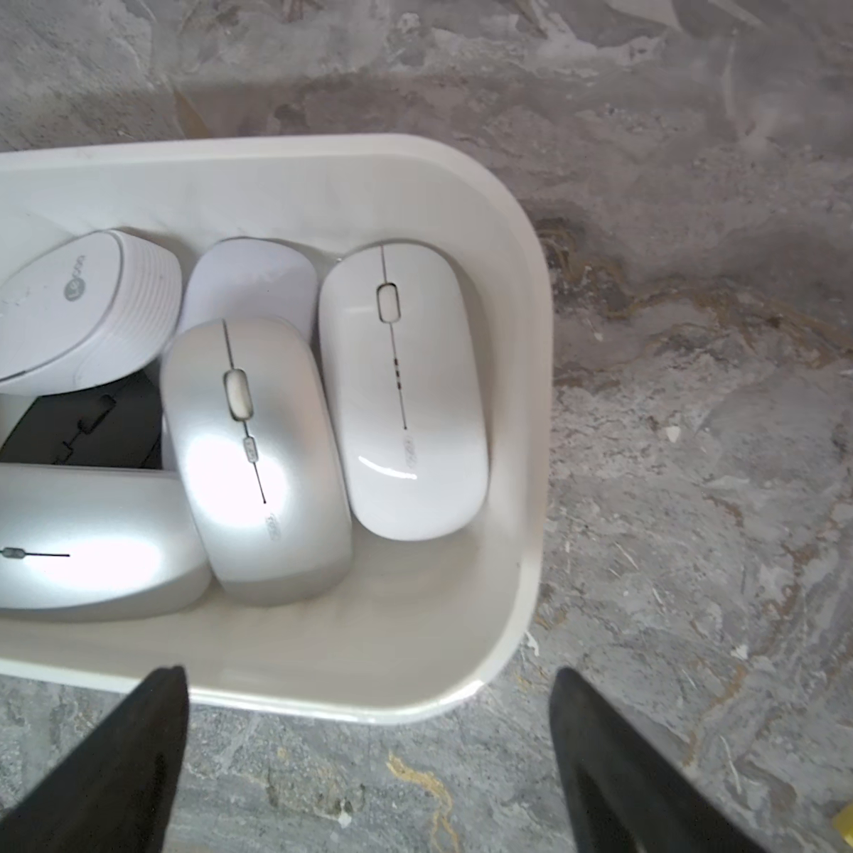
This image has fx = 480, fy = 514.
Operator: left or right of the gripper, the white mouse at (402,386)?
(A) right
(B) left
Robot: A
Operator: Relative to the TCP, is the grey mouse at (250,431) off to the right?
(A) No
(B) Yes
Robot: A
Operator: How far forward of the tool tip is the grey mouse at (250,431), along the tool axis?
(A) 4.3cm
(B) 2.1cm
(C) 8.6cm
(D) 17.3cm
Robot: C
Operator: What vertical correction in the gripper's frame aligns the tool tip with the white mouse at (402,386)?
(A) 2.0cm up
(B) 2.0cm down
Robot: A
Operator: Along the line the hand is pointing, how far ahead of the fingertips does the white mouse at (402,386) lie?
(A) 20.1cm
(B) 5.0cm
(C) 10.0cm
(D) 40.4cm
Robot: C
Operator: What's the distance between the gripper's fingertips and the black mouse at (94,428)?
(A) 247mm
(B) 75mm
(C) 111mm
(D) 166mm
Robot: D
